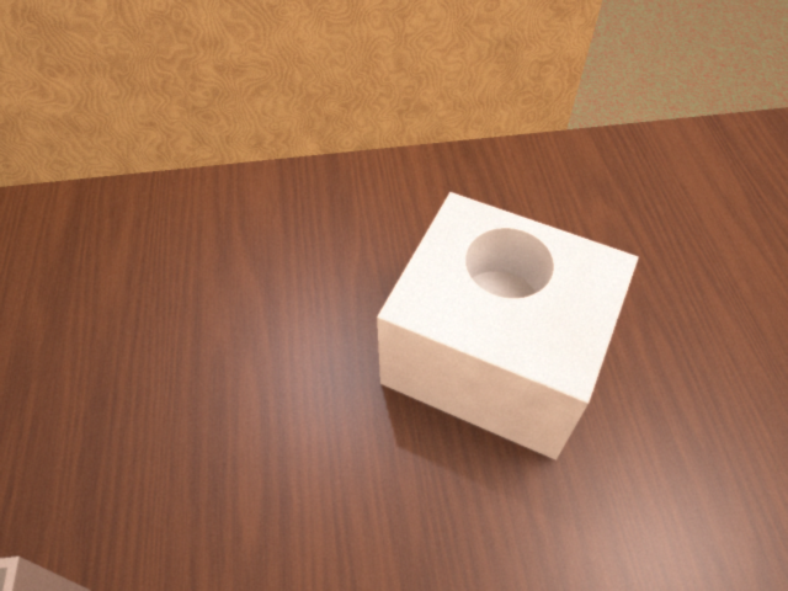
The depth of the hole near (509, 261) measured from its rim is 3 centimetres.
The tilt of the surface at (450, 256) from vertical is 90 degrees.
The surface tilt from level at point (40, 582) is 90 degrees.
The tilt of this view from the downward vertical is 34 degrees.
